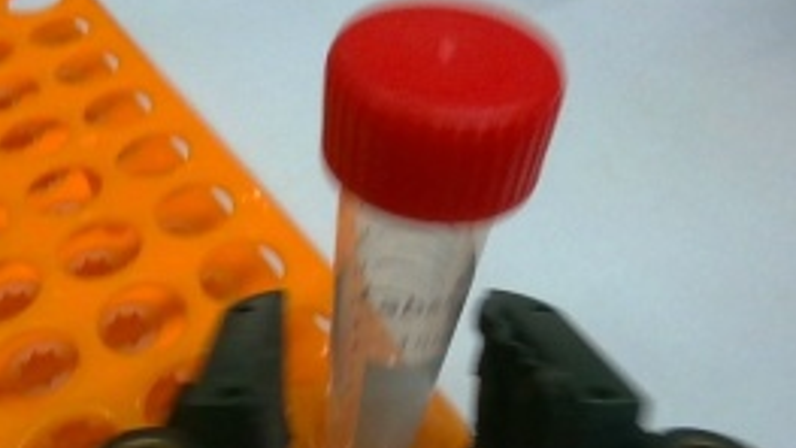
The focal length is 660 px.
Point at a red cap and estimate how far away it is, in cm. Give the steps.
Position in the image: (443, 74)
Edge pixels: (325, 110), (555, 110)
Span in pixels = 555 - 325 = 230 px
True span ≈ 1.9 cm
Distance from the camera = focal length × true span / span in pixels = 660 × 1.9 / 230 = 5.5 cm
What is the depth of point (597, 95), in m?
0.261
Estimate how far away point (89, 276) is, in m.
0.140
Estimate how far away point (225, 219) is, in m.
0.150
